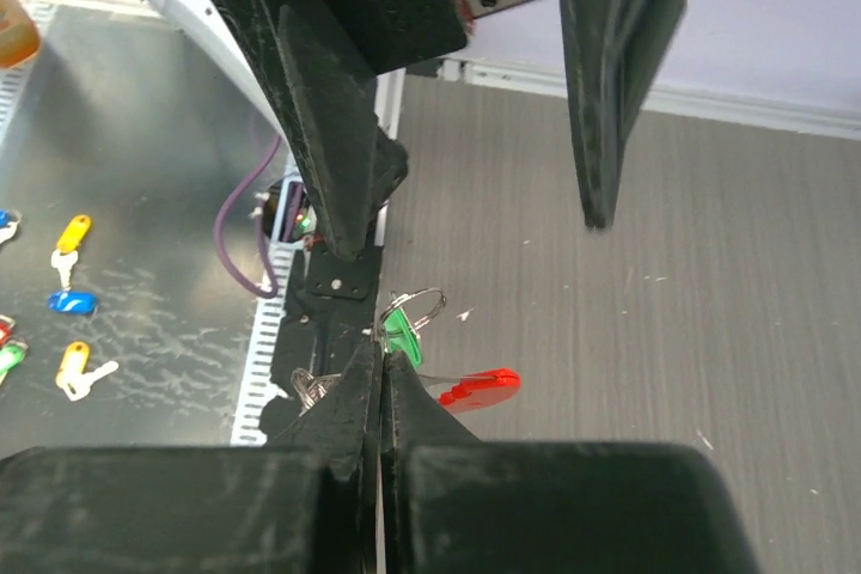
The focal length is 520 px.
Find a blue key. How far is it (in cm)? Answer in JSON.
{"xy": [66, 301], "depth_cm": 54.5}
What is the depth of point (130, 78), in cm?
64.6
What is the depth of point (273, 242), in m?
0.591
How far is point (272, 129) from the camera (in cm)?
63.6
